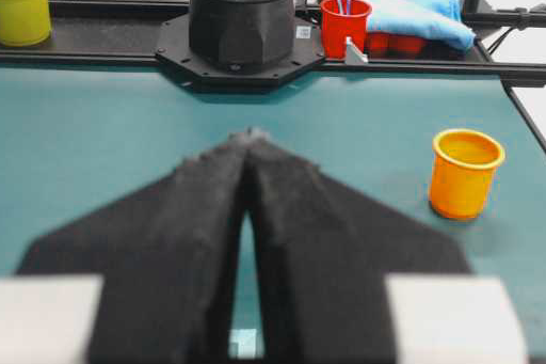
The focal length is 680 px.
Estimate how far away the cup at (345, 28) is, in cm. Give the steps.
True span ≈ 5.3 cm
Edge pixels: (322, 28), (366, 28)
Span in pixels = 366 − 322 = 44 px
Depth = focal length × true span ÷ span in pixels = 680 × 5.3 ÷ 44 = 81.9 cm
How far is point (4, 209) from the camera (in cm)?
11.0
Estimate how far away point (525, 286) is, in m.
0.092
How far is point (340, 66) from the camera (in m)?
0.820
